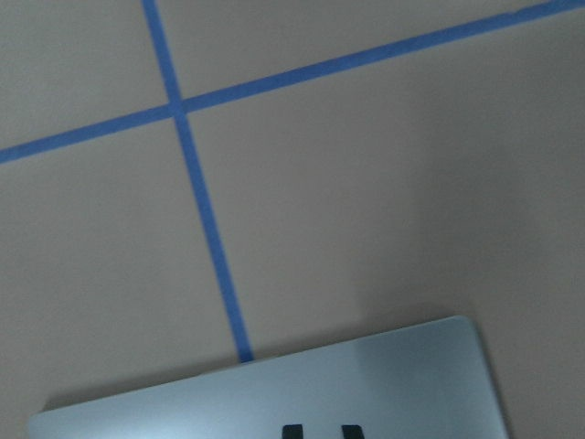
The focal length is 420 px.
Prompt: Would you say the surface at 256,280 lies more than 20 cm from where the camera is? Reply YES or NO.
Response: YES

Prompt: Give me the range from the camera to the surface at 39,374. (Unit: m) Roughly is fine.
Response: About 0.30 m

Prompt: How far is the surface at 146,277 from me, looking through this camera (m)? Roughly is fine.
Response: About 0.29 m

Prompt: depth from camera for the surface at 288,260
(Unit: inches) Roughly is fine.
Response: About 11 in

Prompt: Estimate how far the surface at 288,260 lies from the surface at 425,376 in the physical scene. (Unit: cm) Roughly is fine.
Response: About 12 cm

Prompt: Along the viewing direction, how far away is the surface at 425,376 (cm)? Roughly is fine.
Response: About 27 cm

